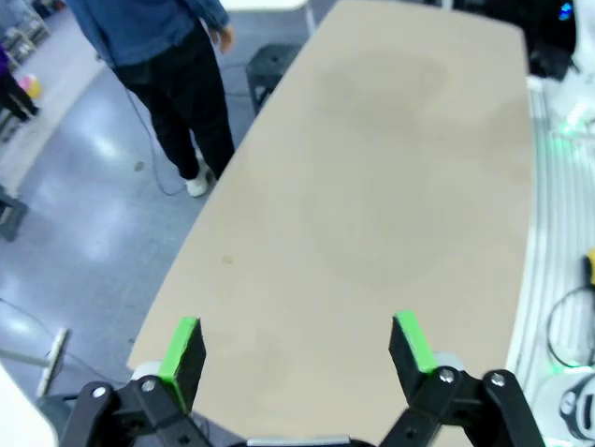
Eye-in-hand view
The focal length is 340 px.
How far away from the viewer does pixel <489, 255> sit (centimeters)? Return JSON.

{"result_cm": 50.0}

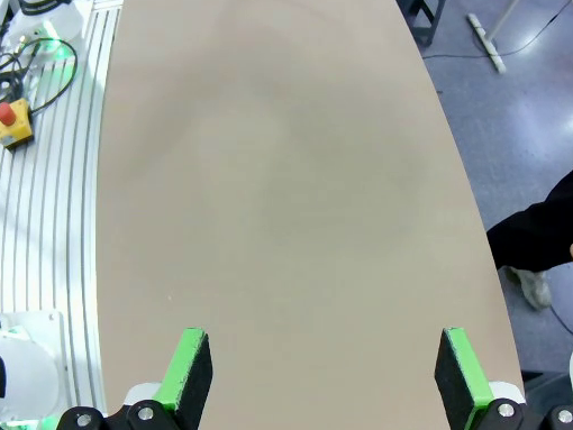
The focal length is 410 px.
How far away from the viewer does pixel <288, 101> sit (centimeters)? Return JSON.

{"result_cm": 66.7}

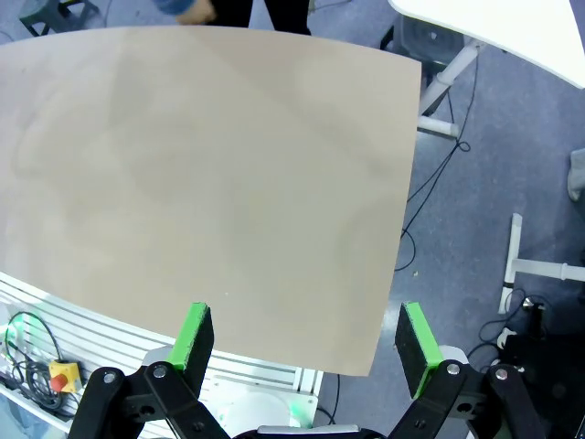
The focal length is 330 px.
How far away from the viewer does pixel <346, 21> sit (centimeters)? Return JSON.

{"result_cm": 147.9}

